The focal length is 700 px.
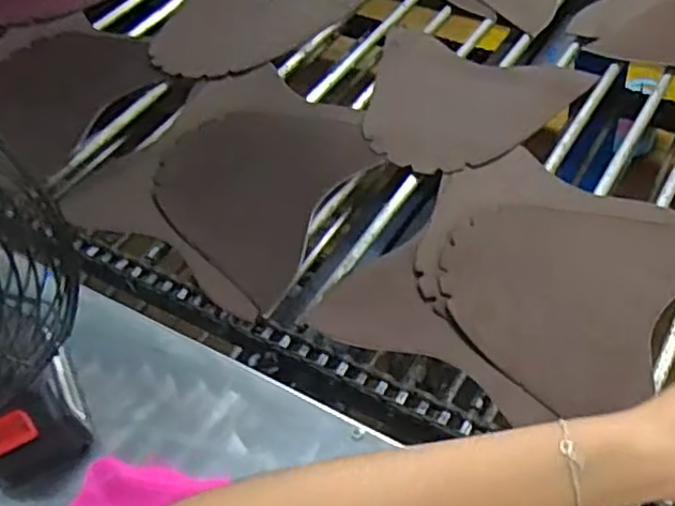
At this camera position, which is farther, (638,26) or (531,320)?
(638,26)

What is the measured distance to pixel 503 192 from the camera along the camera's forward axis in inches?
26.04

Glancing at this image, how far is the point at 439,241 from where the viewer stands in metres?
0.635

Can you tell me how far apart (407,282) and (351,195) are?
12.4 centimetres

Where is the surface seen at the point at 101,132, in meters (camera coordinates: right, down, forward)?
(-0.249, -0.128, 0.813)

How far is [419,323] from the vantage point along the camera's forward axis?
23.04 inches

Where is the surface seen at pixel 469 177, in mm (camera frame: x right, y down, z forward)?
(131, -74, 684)

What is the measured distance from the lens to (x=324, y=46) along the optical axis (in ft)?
2.856

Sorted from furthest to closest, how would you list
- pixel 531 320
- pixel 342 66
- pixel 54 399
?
1. pixel 342 66
2. pixel 531 320
3. pixel 54 399

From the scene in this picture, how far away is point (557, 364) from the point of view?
532mm

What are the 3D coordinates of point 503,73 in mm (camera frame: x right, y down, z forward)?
(189, -202, 787)

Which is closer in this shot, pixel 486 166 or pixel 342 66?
pixel 486 166

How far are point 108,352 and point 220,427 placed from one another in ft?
0.433

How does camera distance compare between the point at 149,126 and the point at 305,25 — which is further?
the point at 305,25

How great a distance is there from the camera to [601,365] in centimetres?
52.4

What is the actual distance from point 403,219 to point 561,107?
0.221 m

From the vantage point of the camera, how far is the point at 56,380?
523mm

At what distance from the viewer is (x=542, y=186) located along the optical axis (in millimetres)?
663

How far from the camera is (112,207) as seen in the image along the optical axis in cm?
72.4

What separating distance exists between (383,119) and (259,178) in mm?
153

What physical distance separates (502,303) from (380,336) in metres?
0.107

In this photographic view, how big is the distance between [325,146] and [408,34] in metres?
0.215

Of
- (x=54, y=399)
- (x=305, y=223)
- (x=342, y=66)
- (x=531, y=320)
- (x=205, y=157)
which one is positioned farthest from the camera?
(x=342, y=66)
